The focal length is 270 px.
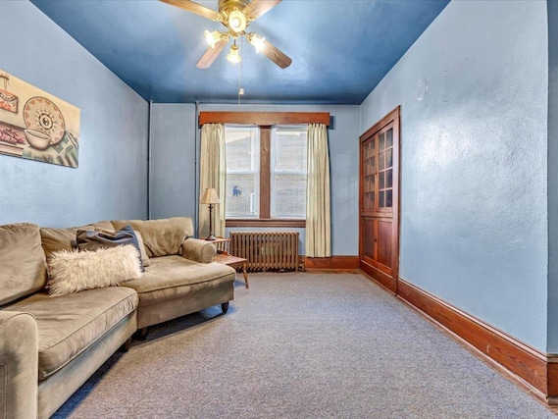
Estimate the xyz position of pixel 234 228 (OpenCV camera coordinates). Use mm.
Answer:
(-728, 307, 4371)

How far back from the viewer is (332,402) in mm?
1436

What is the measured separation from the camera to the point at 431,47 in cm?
250

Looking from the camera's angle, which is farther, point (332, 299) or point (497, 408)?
point (332, 299)

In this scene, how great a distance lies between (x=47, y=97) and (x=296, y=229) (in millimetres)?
3394

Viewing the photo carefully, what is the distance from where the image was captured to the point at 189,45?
2758 millimetres

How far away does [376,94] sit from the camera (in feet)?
12.5

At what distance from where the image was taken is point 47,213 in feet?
7.73

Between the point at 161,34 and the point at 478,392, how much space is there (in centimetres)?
370

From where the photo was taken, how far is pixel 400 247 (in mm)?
3063

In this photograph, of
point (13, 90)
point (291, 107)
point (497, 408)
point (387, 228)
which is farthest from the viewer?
point (291, 107)

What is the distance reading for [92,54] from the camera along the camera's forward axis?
289 cm

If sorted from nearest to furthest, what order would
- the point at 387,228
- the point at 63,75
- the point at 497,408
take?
1. the point at 497,408
2. the point at 63,75
3. the point at 387,228

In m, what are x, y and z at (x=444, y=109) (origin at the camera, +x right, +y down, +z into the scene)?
(1.42, -0.86, 2.32)

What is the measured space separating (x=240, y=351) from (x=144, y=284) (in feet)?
2.92

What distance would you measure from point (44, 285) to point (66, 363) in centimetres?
83

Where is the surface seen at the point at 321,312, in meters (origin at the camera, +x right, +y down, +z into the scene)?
(0.42, 1.02, 2.65)

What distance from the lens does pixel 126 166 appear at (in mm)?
3644

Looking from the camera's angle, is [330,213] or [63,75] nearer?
[63,75]

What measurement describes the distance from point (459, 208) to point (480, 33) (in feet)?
4.14

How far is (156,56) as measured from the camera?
2.95m

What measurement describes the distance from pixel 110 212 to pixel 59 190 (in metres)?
0.83

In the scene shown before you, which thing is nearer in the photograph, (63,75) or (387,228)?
(63,75)
